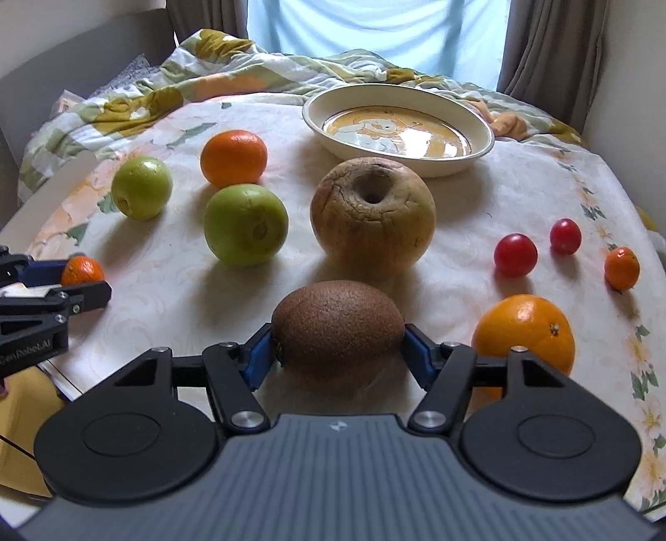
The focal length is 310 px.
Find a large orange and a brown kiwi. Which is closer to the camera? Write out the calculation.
Large orange: pixel (234, 156), depth ≈ 22.3 cm
Brown kiwi: pixel (336, 331), depth ≈ 10.9 cm
Depths: 10.9 < 22.3
Closer to the camera: brown kiwi
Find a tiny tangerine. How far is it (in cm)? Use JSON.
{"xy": [82, 269], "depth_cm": 15.4}
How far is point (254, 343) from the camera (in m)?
0.104
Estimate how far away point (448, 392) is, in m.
0.067
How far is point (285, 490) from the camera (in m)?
0.038
